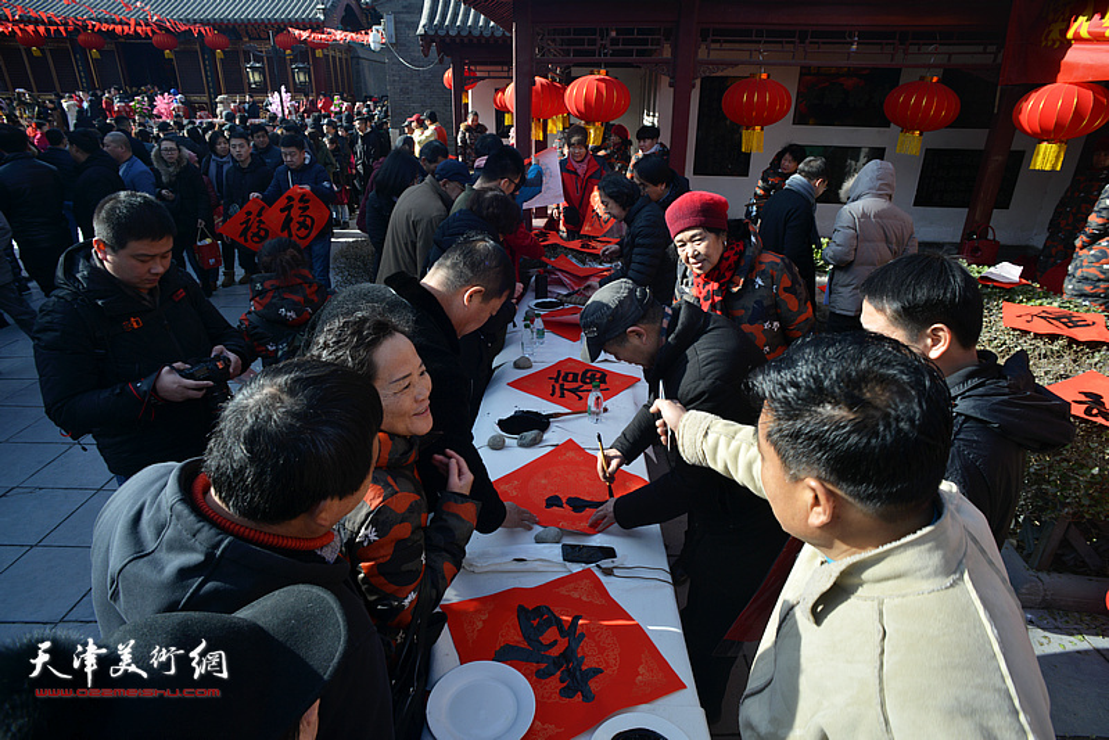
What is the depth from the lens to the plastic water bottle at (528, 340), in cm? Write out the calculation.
Edge pixels: (527, 322), (527, 356)
Physical size across the view ≈ 21.7 cm
Size in pixels = 356 − 322 = 34 px
Focal length ≈ 590 px
Distance from the camera = focal length × physical size ÷ size in pixels = 590 × 21.7 ÷ 34 = 376.6 cm
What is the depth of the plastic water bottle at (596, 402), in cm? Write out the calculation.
Edge pixels: (596, 381), (595, 424)
Physical size across the view ≈ 20.4 cm
Size in pixels = √((596 − 595)² + (424 − 381)²) = 43 px
Distance from the camera = focal length × physical size ÷ size in pixels = 590 × 20.4 ÷ 43 = 279.9 cm
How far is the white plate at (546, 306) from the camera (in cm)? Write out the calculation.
Edge pixels: (529, 307), (563, 303)
Physical size across the view ≈ 24.6 cm
Size in pixels = √((563 − 529)² + (307 − 303)²) = 34 px
Distance from the camera = focal length × physical size ÷ size in pixels = 590 × 24.6 ÷ 34 = 426.9 cm
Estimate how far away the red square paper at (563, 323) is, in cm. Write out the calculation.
Edge pixels: (540, 316), (579, 316)
Physical size across the view ≈ 26.3 cm
Size in pixels = 579 − 540 = 39 px
Distance from the camera = focal length × physical size ÷ size in pixels = 590 × 26.3 ÷ 39 = 397.9 cm
